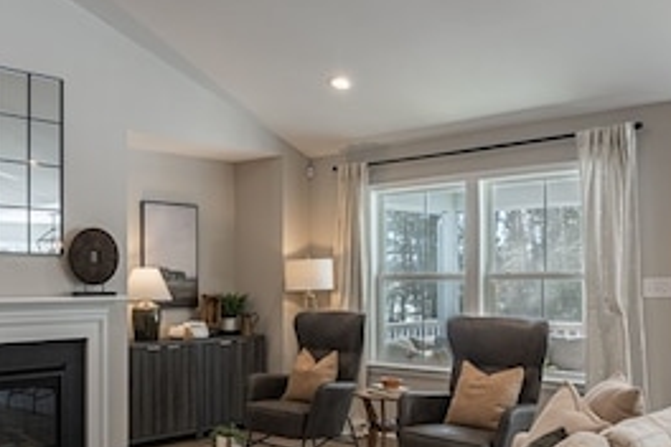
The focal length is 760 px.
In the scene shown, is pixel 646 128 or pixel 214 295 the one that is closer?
pixel 646 128

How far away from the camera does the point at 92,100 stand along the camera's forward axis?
17.4 feet

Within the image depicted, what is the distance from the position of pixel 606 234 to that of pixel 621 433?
3.31 meters

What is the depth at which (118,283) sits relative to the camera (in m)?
5.42

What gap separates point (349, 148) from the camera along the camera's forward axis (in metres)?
6.93

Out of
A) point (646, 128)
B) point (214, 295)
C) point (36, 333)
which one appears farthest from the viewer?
point (214, 295)

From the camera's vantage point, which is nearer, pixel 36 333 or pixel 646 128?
pixel 36 333

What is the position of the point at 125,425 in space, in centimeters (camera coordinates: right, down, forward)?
(-154, 148, 528)

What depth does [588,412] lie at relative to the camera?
10.4 feet

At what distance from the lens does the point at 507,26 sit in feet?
15.9

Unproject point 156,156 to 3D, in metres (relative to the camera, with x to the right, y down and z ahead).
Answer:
(-1.58, -0.58, 6.49)

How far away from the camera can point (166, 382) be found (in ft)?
19.1

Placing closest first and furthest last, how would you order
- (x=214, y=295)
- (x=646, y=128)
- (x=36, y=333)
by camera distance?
1. (x=36, y=333)
2. (x=646, y=128)
3. (x=214, y=295)

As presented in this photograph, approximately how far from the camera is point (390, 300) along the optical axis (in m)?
6.83

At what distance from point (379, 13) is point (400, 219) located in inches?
93.0

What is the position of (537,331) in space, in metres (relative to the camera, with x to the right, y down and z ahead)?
(1.22, 0.69, 4.98)

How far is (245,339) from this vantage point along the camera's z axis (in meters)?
6.54

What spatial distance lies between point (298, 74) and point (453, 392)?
8.33ft

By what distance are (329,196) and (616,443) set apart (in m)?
4.85

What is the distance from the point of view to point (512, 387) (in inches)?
187

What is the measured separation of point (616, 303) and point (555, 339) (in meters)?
0.65

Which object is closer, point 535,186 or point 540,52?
point 540,52

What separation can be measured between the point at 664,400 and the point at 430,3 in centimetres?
300
